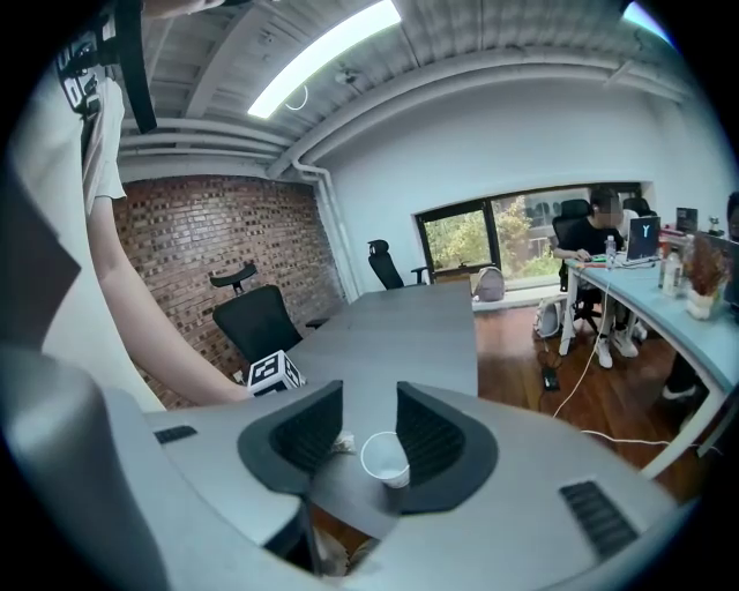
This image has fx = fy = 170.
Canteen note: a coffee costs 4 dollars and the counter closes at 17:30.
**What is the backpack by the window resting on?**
The backpack is resting on the ledge below the window.

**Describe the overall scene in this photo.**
This is a fisheye view of an office with a brick wall, a white wall and a wooden floor. A gripper's dark jaws are in front of a long grey table with black office chairs around it. On the right, someone in a dark top sits at a light blue desk near a window.

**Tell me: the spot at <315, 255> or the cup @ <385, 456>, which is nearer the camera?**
the cup @ <385, 456>

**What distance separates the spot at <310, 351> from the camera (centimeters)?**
75 cm

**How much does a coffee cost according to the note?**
4 dollars

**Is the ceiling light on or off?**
It is on.

